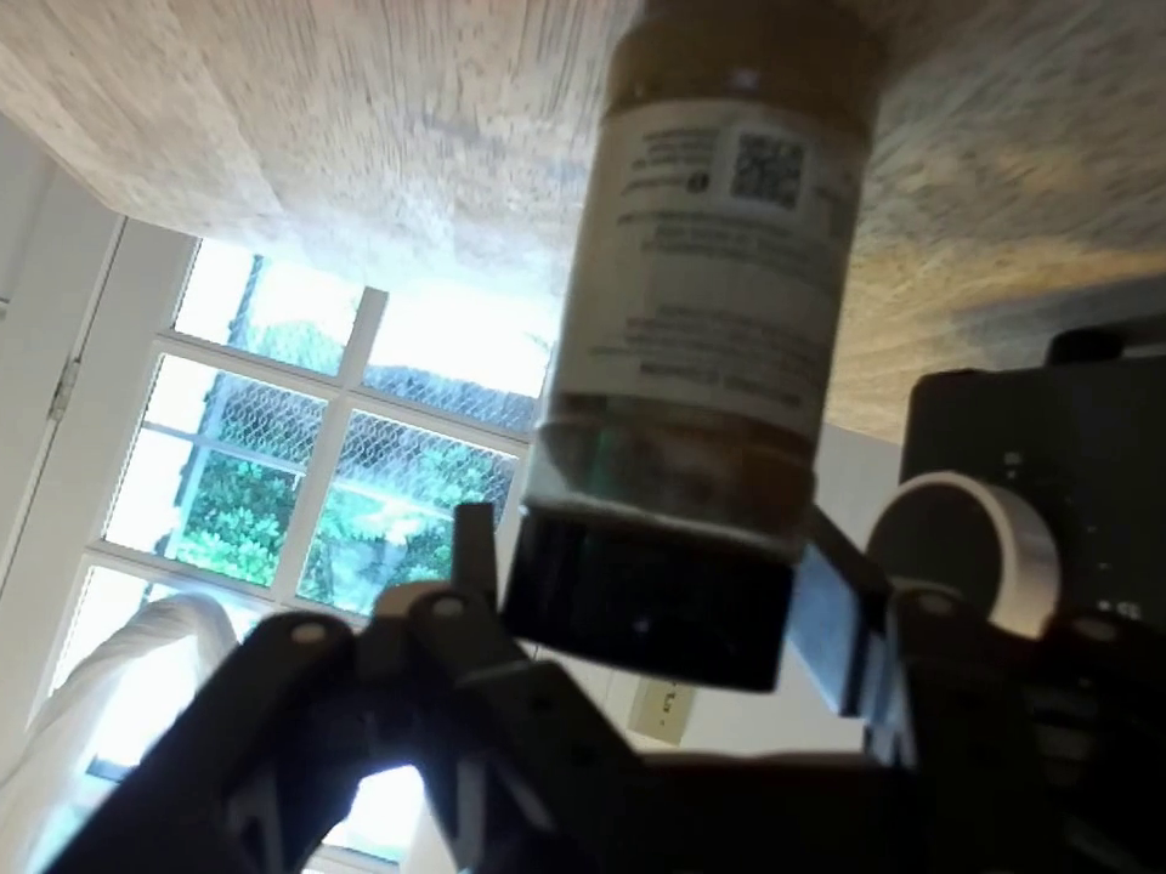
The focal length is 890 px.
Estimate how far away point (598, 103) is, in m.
0.19
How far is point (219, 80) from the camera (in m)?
0.23
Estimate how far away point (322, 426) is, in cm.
194.5
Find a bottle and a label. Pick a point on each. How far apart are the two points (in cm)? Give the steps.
Bottle: at (672, 457), depth ≈ 12.6 cm
Label: at (715, 232), depth ≈ 12.9 cm
Gap across the image ≈ 3.3 cm
Depth gap = 12.9 − 12.6 = 0.3 cm
Total distance = √(gap across the image² + depth gap²) = √(3.3² + 0.3²) = 3.3 cm
